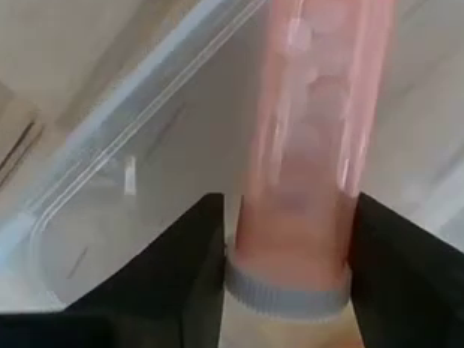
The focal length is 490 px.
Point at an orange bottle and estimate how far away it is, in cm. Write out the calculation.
Location: (331, 14)
Opposite edges: (255, 133), (365, 151)
Size in pixels = √((365 - 255)² + (151 - 133)²) = 111 px
Physical size ≈ 2.0 cm
Distance = focal length × physical size / size in pixels = 490 × 2.0 / 111 = 8.8 cm
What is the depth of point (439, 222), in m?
0.127
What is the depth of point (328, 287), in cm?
8.9
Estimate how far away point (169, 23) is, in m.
0.109
